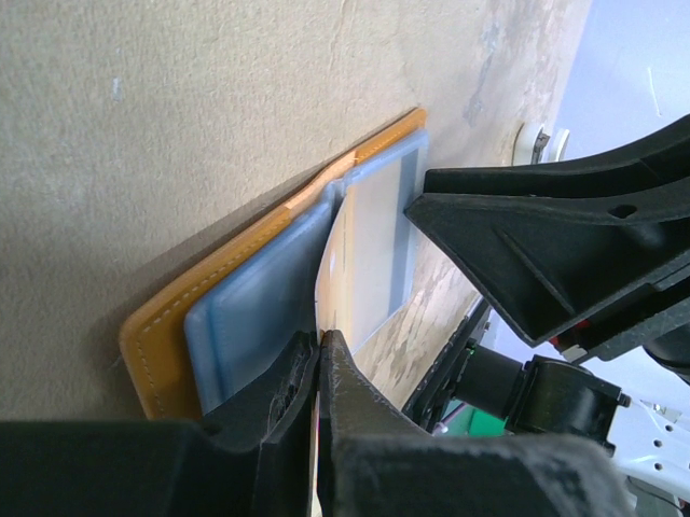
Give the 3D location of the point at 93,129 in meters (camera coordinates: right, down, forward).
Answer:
(-0.045, -0.023, 0.082)

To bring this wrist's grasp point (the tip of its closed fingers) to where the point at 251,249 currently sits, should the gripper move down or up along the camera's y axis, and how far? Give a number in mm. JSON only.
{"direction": "up", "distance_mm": 29}

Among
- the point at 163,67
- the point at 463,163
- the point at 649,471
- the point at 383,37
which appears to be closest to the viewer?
the point at 163,67

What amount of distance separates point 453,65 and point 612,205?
0.098 meters

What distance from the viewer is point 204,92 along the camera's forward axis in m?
0.100

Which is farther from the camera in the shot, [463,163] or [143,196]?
[463,163]

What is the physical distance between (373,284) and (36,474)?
0.182 m

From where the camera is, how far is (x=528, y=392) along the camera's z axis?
43.8 centimetres

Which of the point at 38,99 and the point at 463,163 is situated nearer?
the point at 38,99

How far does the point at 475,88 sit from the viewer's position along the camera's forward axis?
0.260 m

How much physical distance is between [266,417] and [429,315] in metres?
0.287

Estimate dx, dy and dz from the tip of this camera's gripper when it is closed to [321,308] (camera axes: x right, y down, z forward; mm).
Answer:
(0, -10, 8)

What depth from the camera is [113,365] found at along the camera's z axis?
4.13 inches

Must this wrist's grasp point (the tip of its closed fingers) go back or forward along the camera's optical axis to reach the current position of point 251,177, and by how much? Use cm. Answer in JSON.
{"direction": "back", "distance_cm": 2.4}

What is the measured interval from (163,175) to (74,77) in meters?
0.026

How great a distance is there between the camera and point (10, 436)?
0.032 m

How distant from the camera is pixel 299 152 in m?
0.138

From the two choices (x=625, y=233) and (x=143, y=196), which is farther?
(x=625, y=233)

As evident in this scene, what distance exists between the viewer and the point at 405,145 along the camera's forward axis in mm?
188

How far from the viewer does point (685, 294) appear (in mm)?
169

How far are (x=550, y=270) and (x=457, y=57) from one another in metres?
0.110

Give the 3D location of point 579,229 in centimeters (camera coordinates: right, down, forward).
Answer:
(9.2, -1.1, 18.0)

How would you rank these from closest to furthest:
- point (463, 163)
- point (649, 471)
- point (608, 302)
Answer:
point (608, 302)
point (463, 163)
point (649, 471)

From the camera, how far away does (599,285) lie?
18.3 cm

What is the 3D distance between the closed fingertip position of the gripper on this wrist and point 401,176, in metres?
0.082

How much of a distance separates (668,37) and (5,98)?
629 mm

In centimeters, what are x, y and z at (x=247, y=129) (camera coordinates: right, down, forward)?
(-2.4, -3.2, 11.6)
